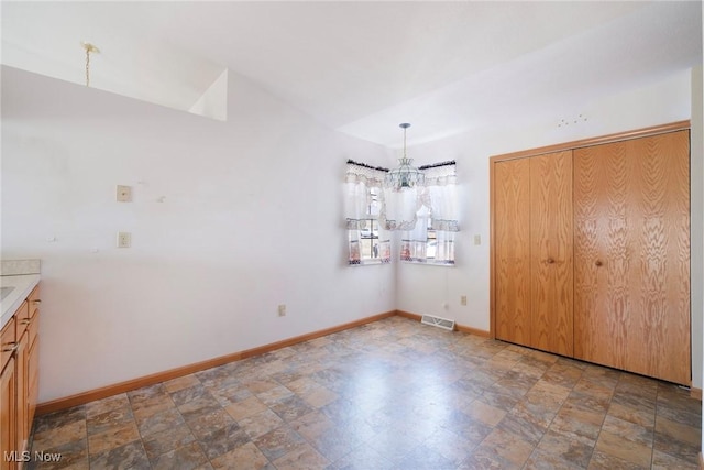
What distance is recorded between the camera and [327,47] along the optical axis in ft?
7.37

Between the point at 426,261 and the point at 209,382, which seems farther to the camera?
the point at 426,261

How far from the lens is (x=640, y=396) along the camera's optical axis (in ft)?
7.39

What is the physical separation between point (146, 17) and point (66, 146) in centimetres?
104

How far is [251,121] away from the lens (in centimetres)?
291

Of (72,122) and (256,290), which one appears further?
(256,290)

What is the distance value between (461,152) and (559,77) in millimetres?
1417

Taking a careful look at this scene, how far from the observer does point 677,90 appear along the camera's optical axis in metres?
2.42

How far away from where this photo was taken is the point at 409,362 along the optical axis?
9.34 ft

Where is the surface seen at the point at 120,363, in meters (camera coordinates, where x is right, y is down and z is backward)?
(-1.70, 0.94, -2.26)

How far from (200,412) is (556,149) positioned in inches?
147

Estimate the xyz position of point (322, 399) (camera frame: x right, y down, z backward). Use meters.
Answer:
(-0.21, 1.18, -2.21)

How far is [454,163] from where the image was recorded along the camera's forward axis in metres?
3.76

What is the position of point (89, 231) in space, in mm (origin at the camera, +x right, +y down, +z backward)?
(-1818, -23, -2133)

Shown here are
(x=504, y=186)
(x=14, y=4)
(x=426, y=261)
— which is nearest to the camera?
(x=14, y=4)

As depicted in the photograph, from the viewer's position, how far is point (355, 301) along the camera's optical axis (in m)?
3.91

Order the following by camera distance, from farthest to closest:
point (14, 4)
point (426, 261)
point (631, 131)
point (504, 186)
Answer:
1. point (426, 261)
2. point (504, 186)
3. point (631, 131)
4. point (14, 4)

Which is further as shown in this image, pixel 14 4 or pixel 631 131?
pixel 631 131

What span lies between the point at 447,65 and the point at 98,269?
9.59 feet

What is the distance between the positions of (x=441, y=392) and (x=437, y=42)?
2500mm

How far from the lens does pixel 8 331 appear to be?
118cm

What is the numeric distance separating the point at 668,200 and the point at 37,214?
15.0ft

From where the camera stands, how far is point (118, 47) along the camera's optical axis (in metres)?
2.45
